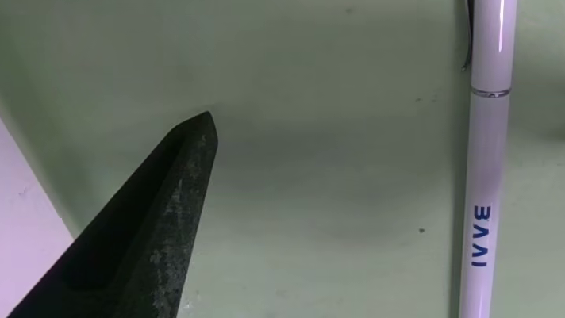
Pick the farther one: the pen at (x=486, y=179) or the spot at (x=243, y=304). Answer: The spot at (x=243, y=304).
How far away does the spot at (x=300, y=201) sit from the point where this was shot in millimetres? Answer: 141mm.
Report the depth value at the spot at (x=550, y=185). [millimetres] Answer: 127mm.
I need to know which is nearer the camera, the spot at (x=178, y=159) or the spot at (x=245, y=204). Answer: The spot at (x=178, y=159).
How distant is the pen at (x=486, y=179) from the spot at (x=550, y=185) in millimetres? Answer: 20mm.
